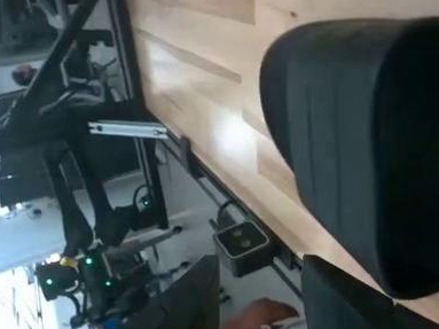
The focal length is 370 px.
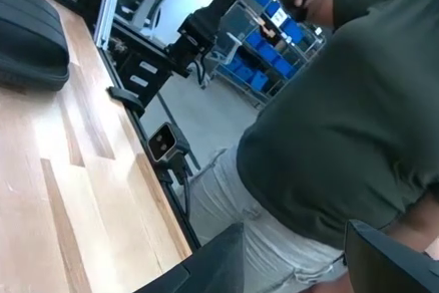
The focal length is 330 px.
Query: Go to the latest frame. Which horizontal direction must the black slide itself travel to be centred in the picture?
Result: Right
